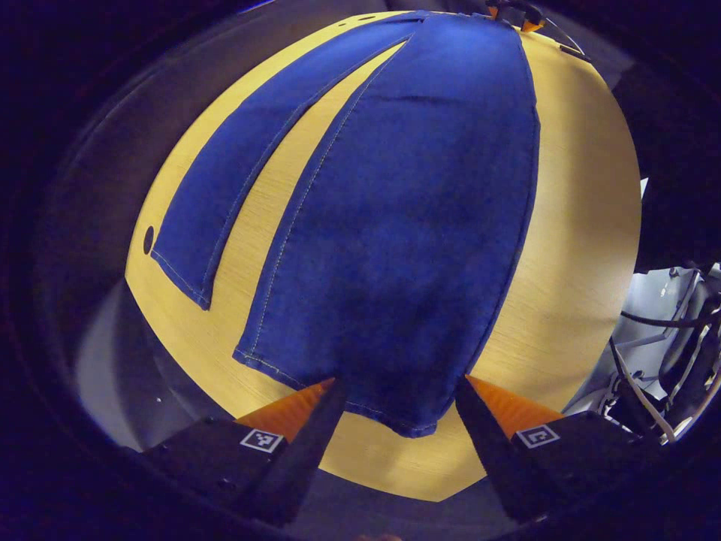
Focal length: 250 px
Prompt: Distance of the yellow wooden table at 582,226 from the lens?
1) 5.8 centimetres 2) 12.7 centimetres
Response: 2

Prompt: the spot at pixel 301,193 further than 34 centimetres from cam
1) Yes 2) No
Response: 2

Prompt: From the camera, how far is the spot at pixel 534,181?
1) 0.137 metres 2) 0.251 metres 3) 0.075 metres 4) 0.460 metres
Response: 1

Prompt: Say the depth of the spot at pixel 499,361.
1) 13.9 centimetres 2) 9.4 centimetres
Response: 1

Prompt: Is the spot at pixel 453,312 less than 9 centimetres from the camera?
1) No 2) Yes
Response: 1

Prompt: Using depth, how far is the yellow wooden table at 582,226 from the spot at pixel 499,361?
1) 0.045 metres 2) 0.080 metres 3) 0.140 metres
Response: 3

